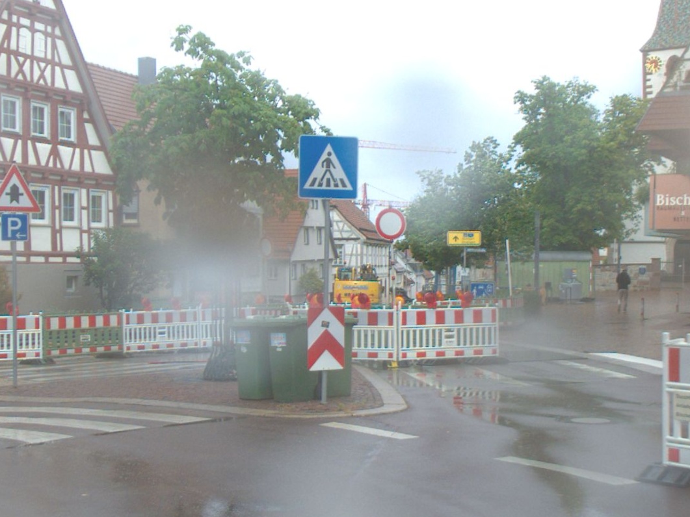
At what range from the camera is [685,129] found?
110 feet

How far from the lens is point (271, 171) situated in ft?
56.6

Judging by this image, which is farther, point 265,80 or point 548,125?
point 548,125

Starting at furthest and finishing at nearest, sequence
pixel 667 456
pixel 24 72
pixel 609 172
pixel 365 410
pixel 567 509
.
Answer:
pixel 609 172
pixel 24 72
pixel 365 410
pixel 667 456
pixel 567 509

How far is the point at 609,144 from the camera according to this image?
5788 cm

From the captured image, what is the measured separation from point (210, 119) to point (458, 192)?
25.0 m

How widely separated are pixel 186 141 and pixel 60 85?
67.7ft

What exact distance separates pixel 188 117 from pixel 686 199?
796 inches

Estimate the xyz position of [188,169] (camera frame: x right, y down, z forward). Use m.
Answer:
(-2.65, -1.43, 17.81)

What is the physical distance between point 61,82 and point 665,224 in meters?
20.2

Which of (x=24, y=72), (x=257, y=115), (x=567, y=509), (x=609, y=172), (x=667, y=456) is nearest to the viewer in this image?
(x=567, y=509)

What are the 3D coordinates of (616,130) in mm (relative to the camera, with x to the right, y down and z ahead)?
(15115, -6812, 58763)

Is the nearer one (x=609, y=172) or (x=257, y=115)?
(x=257, y=115)

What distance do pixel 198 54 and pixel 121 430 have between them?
8315mm

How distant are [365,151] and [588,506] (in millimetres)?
6689

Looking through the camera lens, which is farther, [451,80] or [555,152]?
[555,152]

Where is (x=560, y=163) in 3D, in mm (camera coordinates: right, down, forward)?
(11995, -5042, 58460)

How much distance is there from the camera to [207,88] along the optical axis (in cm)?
1616

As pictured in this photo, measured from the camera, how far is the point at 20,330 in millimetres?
23019

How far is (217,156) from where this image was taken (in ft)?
61.8

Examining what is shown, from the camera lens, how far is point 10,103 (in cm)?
3387

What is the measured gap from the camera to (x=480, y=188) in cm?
4066

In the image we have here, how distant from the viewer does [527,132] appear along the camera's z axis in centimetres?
6058
